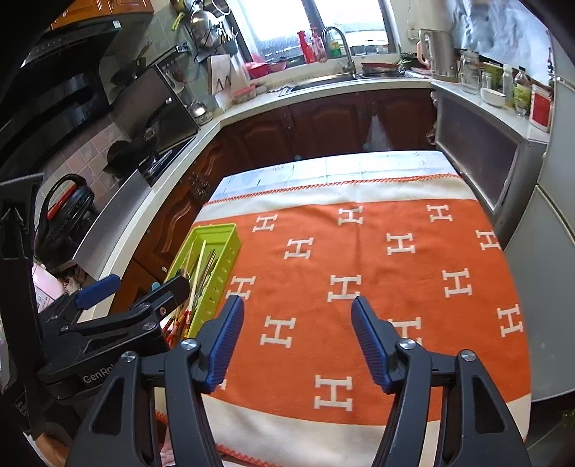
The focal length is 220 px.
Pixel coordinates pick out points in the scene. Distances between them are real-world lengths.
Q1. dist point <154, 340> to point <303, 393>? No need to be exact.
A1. ~213 millimeters

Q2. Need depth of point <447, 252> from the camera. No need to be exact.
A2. ~297 millimeters

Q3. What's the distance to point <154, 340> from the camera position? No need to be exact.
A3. ~92 millimeters

